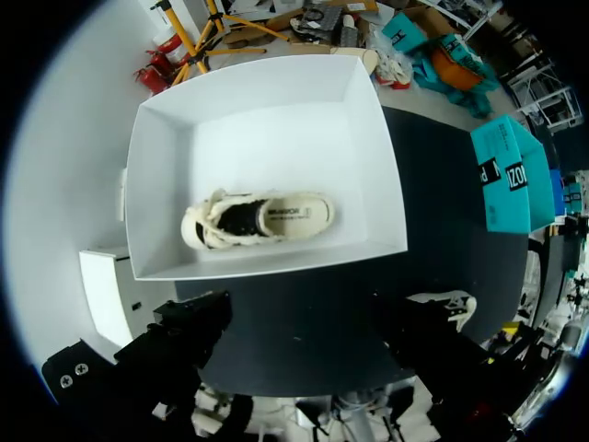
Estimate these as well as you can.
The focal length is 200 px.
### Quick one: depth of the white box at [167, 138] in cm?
~29.8 cm.

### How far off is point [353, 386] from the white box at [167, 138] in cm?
~70.5 cm.

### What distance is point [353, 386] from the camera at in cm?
~34.8 cm.

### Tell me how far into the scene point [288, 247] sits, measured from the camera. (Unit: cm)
~33.9 cm.

